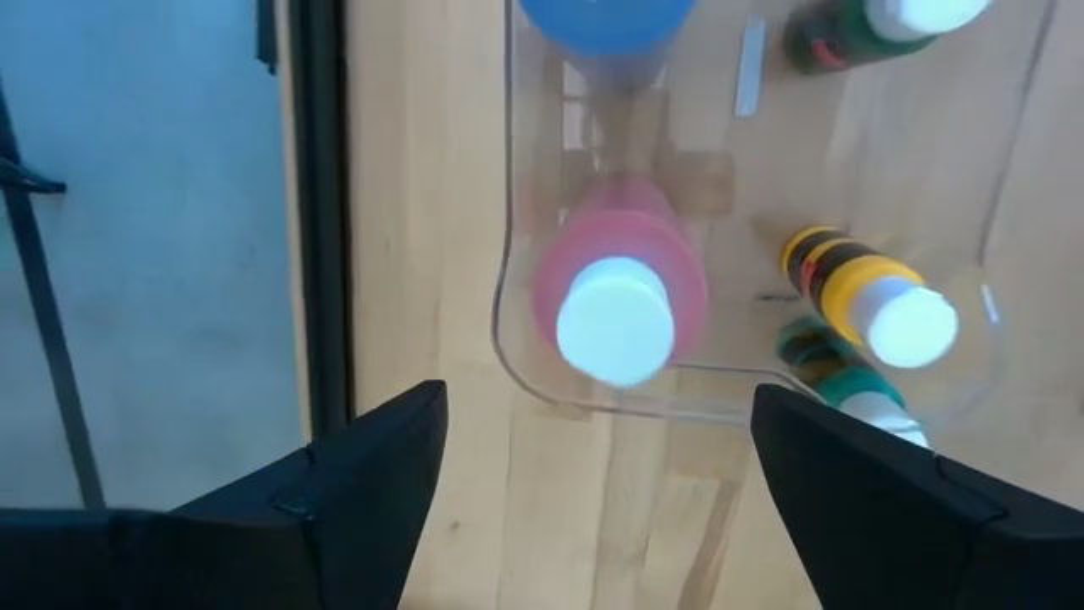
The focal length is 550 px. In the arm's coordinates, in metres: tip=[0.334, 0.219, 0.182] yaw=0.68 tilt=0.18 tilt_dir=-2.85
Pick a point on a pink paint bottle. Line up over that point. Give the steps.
Pink paint bottle: at (617, 305)
Where the gripper would land: (604, 369)
Gap right in the picture ≈ 0.003 m
Gap up in the picture ≈ 0.015 m
Picture right, in the arm's axes = (cos(yaw), sin(yaw)) = (cos(0.68), sin(0.68)) = (0.778, 0.629)
Picture up, in the arm's axes = (-sin(yaw), cos(yaw)) = (-0.629, 0.778)
Move = gap right × picture right + gap up × picture up = 0.003 × (0.778, 0.629) + 0.015 × (-0.629, 0.778) = (-0.007, 0.014) m
Goal = tip + move = (0.334, 0.219) + (-0.007, 0.014) = (0.327, 0.233) m
Distance to move = √((-0.007)² + 0.014²) = 0.016 m
Already lined up (within 0.02 m)? 0.016 < 0.02, so yes
